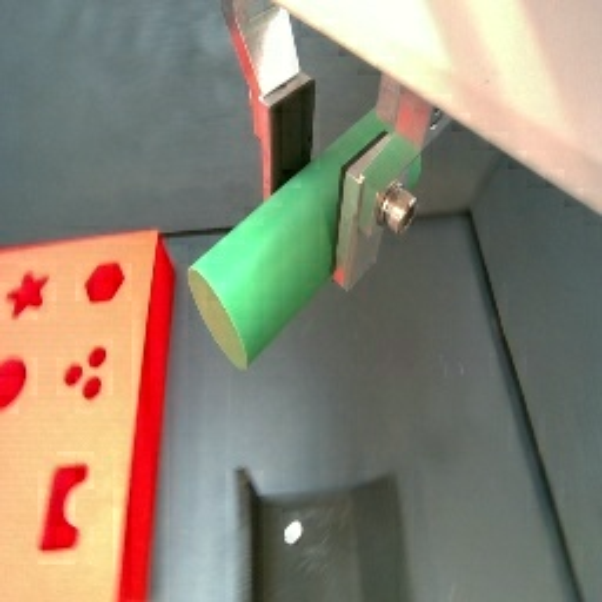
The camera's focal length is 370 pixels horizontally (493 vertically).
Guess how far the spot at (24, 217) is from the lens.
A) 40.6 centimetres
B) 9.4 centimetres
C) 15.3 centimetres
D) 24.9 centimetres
A
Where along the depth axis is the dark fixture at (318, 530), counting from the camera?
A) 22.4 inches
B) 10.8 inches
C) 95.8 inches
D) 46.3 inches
B
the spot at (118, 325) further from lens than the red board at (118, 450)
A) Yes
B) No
A
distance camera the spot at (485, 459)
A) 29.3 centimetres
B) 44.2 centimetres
A
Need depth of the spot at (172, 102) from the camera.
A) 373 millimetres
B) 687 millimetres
A
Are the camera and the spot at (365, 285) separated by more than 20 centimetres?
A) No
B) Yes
B
